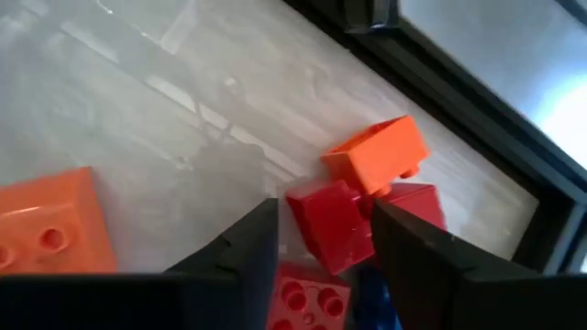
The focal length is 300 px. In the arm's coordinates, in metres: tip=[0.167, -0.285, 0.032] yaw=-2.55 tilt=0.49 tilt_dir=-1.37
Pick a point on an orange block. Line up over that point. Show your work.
Orange block: at (376, 153)
Spot straight below the gripper: (320, 214)
Error right in the picture ≈ 0.022 m
Error up in the picture ≈ 0.024 m
Picture right, in the arm's axes = (cos(yaw), sin(yaw)) = (cos(-2.55), sin(-2.55)) = (-0.830, -0.558)
Picture up, in the arm's axes = (-sin(yaw), cos(yaw)) = (0.558, -0.830)
Move = error right × picture right + error up × picture up = 0.022 × (-0.830, -0.558) + 0.024 × (0.558, -0.830) = (-0.005, -0.032) m
Target = tip + move = (0.167, -0.285) + (-0.005, -0.032) = (0.162, -0.317) m
Distance to move = √((-0.005)² + (-0.032)²) = 0.032 m
Lined up already (within 0.02 m)? 0.032 ≥ 0.02, so no
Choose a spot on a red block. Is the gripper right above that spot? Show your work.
Red block: at (335, 223)
Spot straight below the gripper: (320, 214)
Error right in the picture ≈ 0.006 m
Error up in the picture ≈ -0.003 m
Picture right, in the arm's axes = (cos(yaw), sin(yaw)) = (cos(-2.55), sin(-2.55)) = (-0.830, -0.558)
Picture up, in the arm's axes = (-sin(yaw), cos(yaw)) = (0.558, -0.830)
Move = error right × picture right + error up × picture up = 0.006 × (-0.830, -0.558) + (-0.003) × (0.558, -0.830) = (-0.007, -0.001) m
Target = tip + move = (0.167, -0.285) + (-0.007, -0.001) = (0.160, -0.286) m
Distance to move = √((-0.007)² + (-0.001)²) = 0.007 m
Lined up (within 0.02 m)? 0.007 < 0.02, so yes
